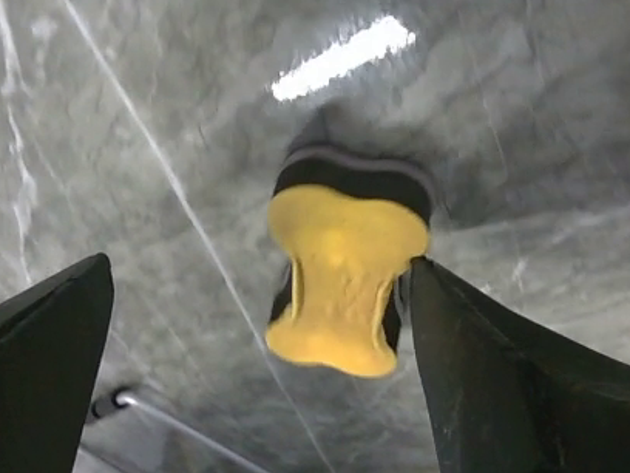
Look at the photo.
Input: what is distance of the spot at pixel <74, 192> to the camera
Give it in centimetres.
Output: It's roughly 19.3 centimetres from the lens.
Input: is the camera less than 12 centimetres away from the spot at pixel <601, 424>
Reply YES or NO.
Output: YES
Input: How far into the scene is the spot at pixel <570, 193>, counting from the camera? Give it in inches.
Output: The camera is 5.4 inches from the spot at pixel <570, 193>.
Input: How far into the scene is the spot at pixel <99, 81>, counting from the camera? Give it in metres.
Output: Somewhere near 0.153 metres.
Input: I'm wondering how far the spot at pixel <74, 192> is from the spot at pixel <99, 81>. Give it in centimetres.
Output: Around 5.3 centimetres, point to point.
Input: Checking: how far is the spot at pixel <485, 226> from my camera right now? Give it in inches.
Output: Maybe 6.0 inches.
